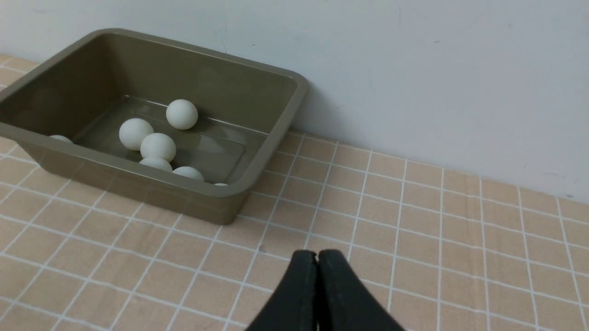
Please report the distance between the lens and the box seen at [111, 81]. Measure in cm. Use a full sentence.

Along the camera's viewing axis, the box seen at [111, 81] is 59.2 cm out.

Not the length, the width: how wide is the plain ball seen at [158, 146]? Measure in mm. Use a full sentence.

Width-wise, the plain ball seen at [158, 146] comes in at 28 mm.

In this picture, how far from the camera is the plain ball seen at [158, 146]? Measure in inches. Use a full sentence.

The plain ball seen at [158, 146] appears at a camera distance of 19.7 in.

